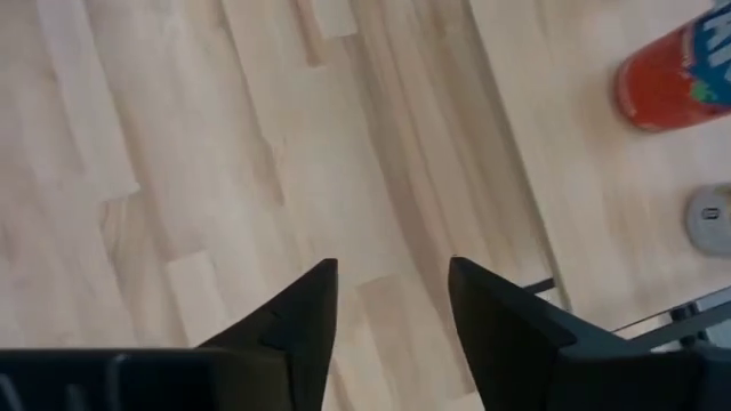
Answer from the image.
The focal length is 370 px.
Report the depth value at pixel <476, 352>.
8.8 centimeters.
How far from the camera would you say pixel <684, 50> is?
21.7 centimeters.
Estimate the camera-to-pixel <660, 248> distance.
27.8 centimeters.
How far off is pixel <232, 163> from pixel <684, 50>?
37.6 centimeters.
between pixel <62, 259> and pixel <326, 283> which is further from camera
Pixel <62, 259>.
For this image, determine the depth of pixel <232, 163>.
39.2 centimeters.
